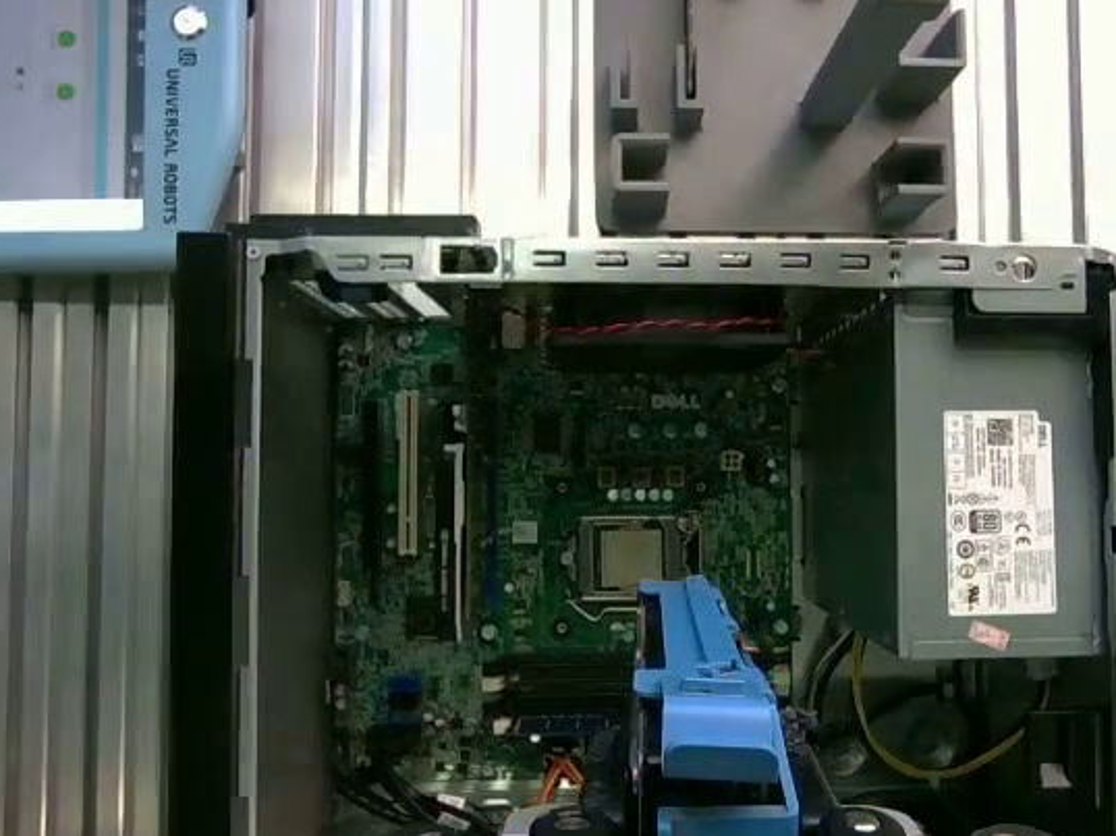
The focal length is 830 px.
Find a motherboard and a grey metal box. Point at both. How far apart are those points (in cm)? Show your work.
Motherboard: pixel (517, 484), depth ~ 44.1 cm
Grey metal box: pixel (882, 509), depth ~ 32.6 cm
Offset in the image plane ~ 16.3 cm
Depth offset = 44.1 - 32.6 = 11.5 cm
Distance = sqrt(offset in the image plane**2 + depth offset**2) = sqrt(16.3**2 + 11.5**2) = 19.9 cm
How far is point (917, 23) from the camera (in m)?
0.350
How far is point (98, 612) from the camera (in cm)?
44.3
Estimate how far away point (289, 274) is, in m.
0.304
